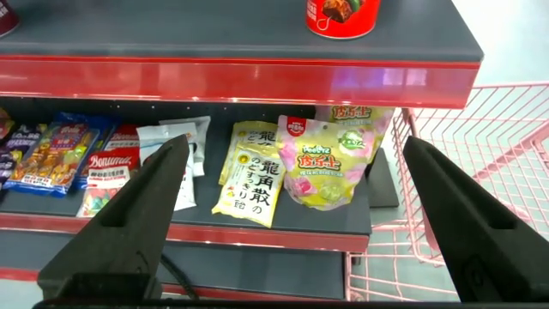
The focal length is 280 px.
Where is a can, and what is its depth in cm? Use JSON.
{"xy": [340, 18], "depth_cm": 23.9}
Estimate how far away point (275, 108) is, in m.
0.71
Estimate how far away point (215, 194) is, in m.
0.64
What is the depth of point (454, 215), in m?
0.09
